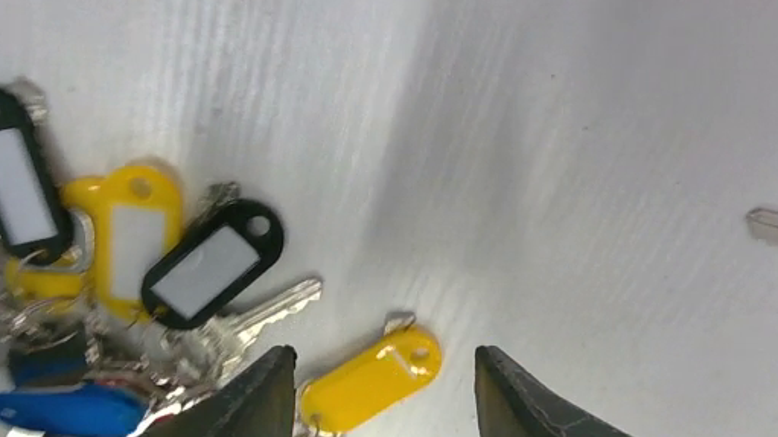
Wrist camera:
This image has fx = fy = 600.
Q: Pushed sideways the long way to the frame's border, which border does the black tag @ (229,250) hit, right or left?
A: Right
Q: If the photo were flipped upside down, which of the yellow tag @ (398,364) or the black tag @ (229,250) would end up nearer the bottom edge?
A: The black tag
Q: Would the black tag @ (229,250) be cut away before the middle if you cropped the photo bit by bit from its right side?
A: No
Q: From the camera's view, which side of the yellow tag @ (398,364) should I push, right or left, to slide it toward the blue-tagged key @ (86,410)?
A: Right
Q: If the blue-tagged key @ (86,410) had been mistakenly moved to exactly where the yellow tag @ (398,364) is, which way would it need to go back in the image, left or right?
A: Left
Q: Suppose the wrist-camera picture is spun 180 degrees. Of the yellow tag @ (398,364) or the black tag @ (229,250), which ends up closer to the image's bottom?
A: The black tag
